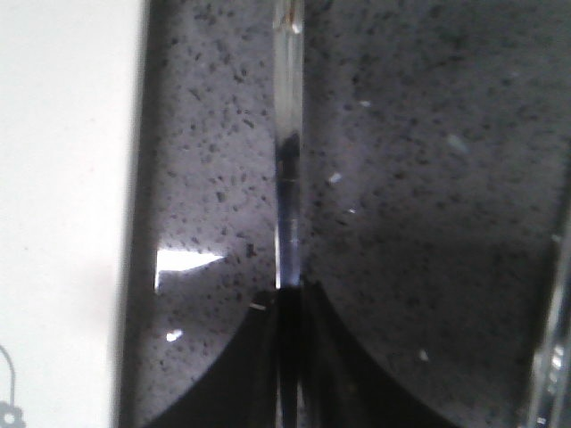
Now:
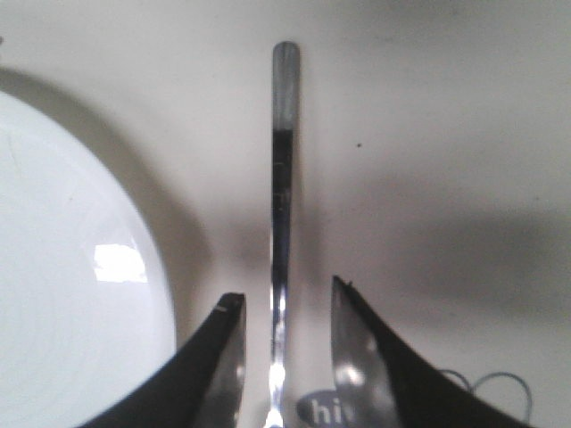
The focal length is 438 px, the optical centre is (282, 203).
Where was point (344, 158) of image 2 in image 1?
out of view
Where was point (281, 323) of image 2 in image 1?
out of view
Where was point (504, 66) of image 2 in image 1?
out of view
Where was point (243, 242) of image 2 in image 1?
out of view
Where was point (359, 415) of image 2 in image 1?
on the gripper
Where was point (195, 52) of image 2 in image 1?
out of view
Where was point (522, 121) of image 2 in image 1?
out of view
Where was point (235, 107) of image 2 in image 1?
out of view
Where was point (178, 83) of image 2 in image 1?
out of view
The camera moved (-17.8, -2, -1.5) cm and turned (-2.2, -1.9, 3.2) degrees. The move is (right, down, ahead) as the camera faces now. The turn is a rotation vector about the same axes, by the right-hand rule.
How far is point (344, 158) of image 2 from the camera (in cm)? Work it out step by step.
Match in image 1: out of view, so can't triangulate
Depth ≈ 16.0 cm
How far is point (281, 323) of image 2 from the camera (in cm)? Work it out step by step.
Match in image 1: out of view, so can't triangulate
Depth ≈ 17.0 cm
